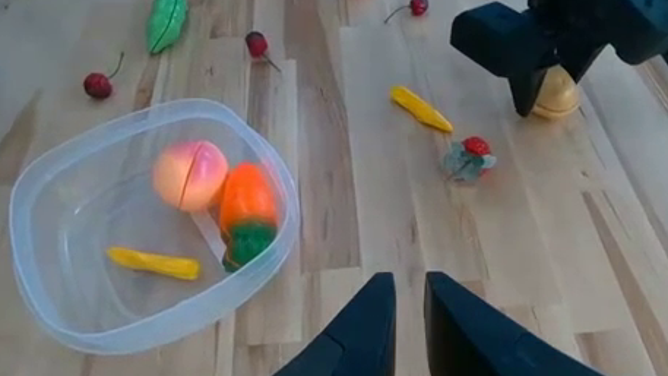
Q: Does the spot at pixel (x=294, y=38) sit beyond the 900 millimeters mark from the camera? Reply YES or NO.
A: NO
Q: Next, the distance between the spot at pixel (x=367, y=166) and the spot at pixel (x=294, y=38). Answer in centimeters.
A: around 18.1 centimeters
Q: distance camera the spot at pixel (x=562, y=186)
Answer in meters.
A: around 0.369 meters
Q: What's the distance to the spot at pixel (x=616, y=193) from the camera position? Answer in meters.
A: around 0.361 meters
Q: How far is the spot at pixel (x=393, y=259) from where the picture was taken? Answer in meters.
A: around 0.337 meters
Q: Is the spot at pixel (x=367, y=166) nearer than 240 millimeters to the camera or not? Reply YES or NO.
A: NO
